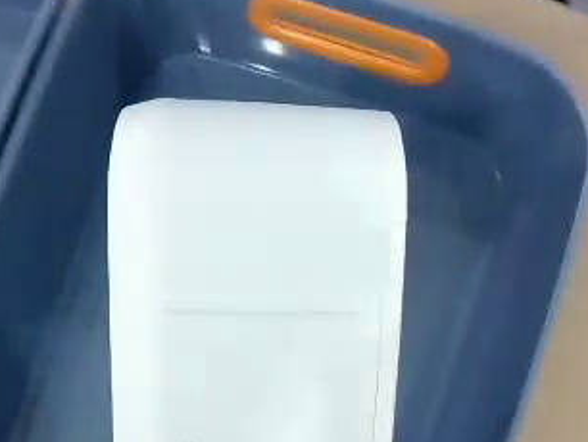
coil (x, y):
No coil visible
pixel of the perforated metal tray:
Perforated metal tray not visible
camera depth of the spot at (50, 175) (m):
0.260
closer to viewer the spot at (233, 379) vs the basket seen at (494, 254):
spot at (233, 379)
